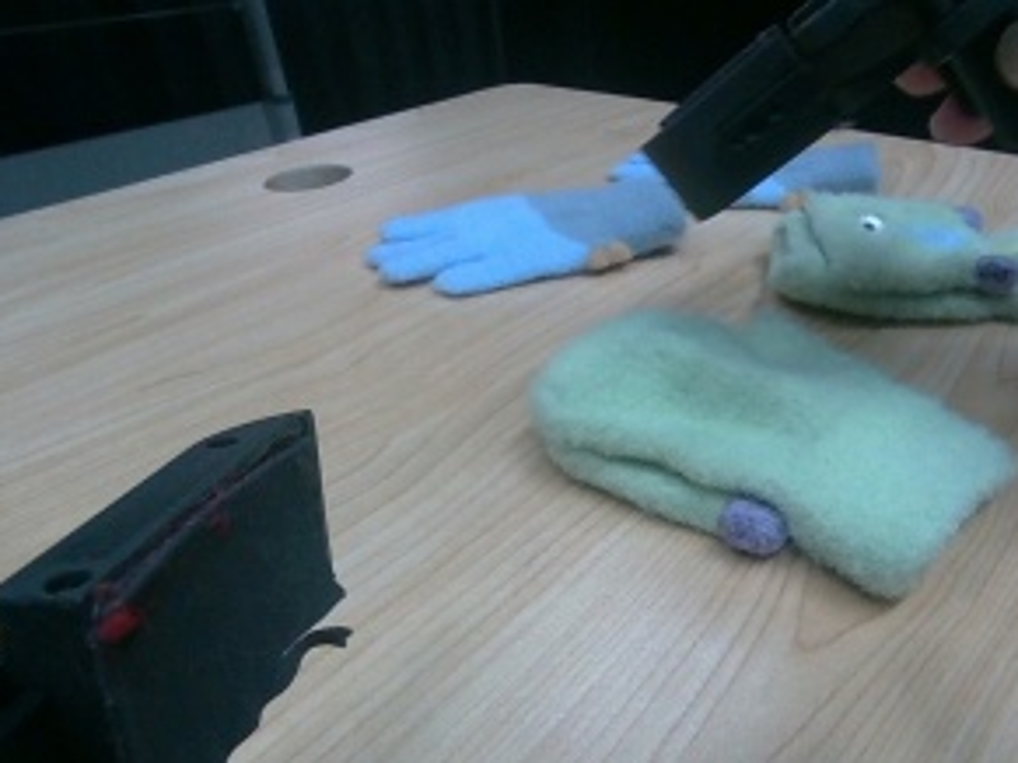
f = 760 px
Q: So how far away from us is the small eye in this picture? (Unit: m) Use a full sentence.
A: The photo places the small eye at a depth of 0.28 m.
